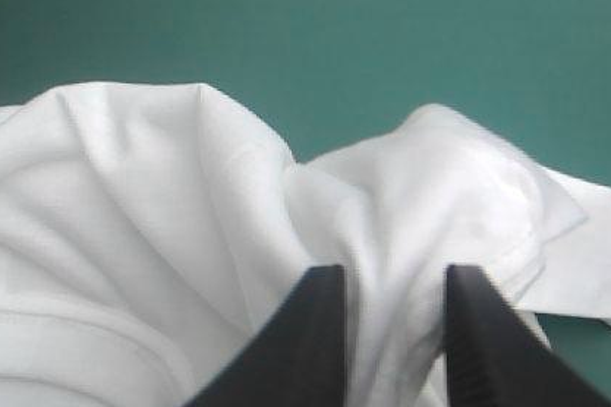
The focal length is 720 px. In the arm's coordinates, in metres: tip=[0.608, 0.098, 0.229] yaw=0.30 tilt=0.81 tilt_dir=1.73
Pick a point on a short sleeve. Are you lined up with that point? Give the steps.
Short sleeve: at (582, 251)
Spot straight below the gripper: (390, 316)
Offset right in the picture: about 0.096 m
Offset up in the picture: about 0.052 m
Picture right, in the arm's axes = (cos(yaw), sin(yaw)) = (cos(0.30), sin(0.30)) = (0.955, 0.296)
Picture up, in the arm's axes = (-sin(yaw), cos(yaw)) = (-0.296, 0.955)
Move = offset right * picture right + offset up * picture up = 0.096 * (0.955, 0.296) + 0.052 * (-0.296, 0.955) = (0.076, 0.078) m
Goal = tip + move = (0.608, 0.098) + (0.076, 0.078) = (0.684, 0.176) m
Distance to move = sqrt(0.076^2 + 0.078^2) = 0.109 m
Lined up (within 0.02 m)? 0.109 >= 0.02, so no
